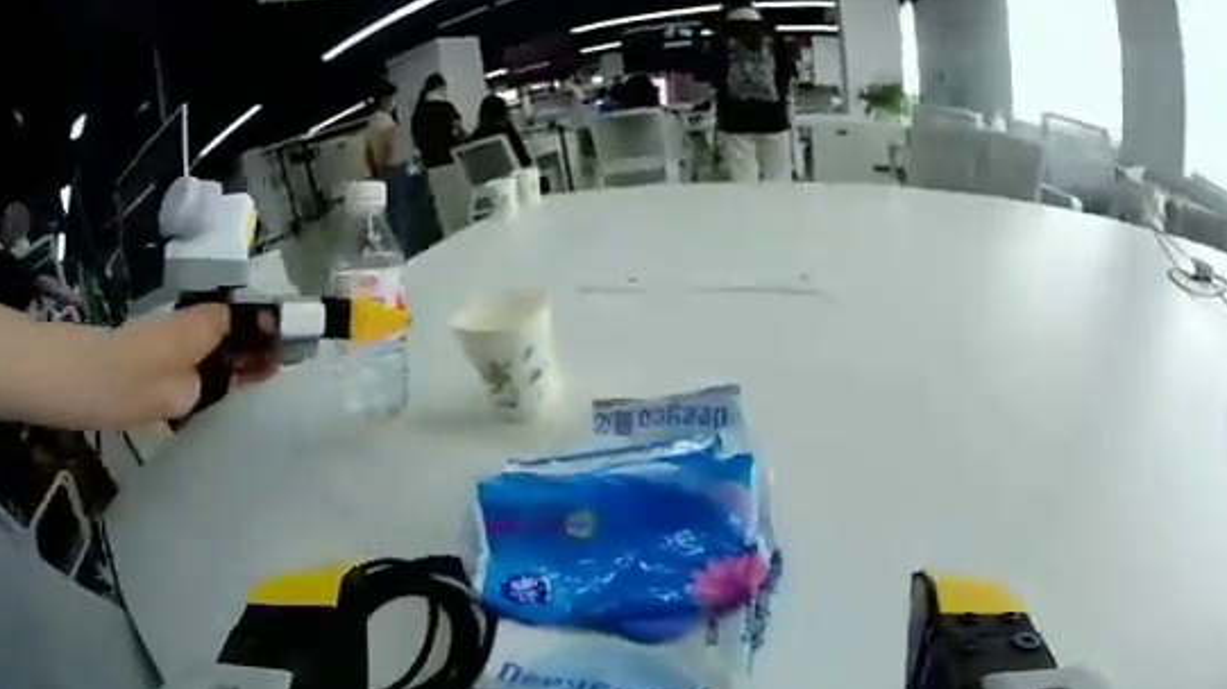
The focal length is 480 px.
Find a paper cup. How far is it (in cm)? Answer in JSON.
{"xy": [506, 334], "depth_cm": 30.6}
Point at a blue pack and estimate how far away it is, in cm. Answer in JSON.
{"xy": [633, 540], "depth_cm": 21.4}
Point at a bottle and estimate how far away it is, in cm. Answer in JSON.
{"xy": [366, 268], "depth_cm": 29.3}
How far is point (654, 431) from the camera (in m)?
0.297
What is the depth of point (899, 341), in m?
0.369
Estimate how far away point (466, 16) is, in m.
4.307
